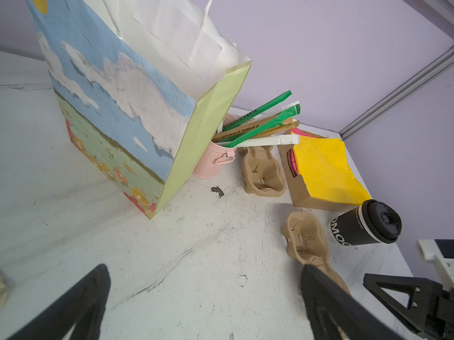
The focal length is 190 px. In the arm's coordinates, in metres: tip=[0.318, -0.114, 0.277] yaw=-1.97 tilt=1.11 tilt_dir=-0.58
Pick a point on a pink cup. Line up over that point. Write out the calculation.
Pink cup: pixel (217, 155)
Where the gripper would land: (145, 301)
Gap right in the image ≈ 0.082 m
Gap up in the image ≈ 0.213 m
Image right, in the arm's axes = (cos(yaw), sin(yaw)) = (cos(-1.97), sin(-1.97)) = (-0.389, -0.921)
Image up, in the arm's axes = (-sin(yaw), cos(yaw)) = (0.921, -0.389)
Move = gap right · image right + gap up · image up = 0.082 · (-0.389, -0.921) + 0.213 · (0.921, -0.389) = (0.164, -0.158) m
Goal = tip + move = (0.318, -0.114) + (0.164, -0.158) = (0.482, -0.272) m
Length of the move = √(0.164² + (-0.158)²) = 0.228 m
Lined up before the move (within 0.02 m)? 0.228 ≥ 0.02, so no
